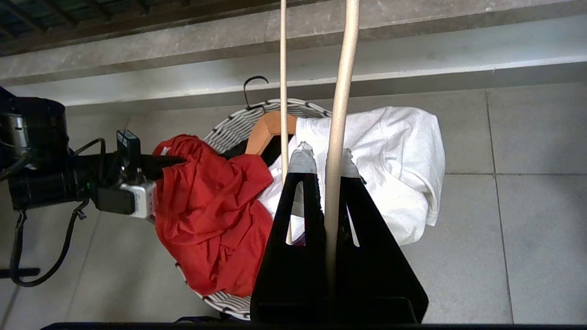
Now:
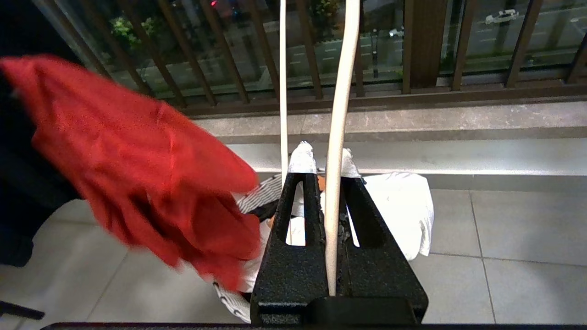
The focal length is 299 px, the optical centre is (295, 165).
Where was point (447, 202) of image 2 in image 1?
[457, 108]
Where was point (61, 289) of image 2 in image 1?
[49, 243]
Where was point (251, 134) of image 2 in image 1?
[201, 50]
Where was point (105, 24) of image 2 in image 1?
out of view
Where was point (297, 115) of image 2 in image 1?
[258, 14]
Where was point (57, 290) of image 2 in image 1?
[45, 244]
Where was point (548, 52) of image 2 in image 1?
out of view
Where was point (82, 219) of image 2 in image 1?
hidden
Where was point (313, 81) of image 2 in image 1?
out of view
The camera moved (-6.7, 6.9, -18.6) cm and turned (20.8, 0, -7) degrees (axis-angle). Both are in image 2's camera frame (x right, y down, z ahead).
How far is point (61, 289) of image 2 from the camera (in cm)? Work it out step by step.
In image 1: (49, 243)
Lens distortion: small
With the camera's turn undone = (49, 243) rotated by (-20.8, 0, 7) degrees = (-7, 338)
Disparity in x = -7 - 61 = -68 px
Pixels from centre = -7 - 295 = -302 px
Depth = (focal length * move right - pixels from centre * move ahead) / disparity = (299 * (-6.7) - (-302) * (-18.6)) / (-68) = (-2003.3 - 5617.2) / (-68) = -7620.5 / (-68) = 112.1 cm
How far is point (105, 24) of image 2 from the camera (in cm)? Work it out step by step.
In image 1: out of view, so can't triangulate
Estimated depth: about 94.2 cm
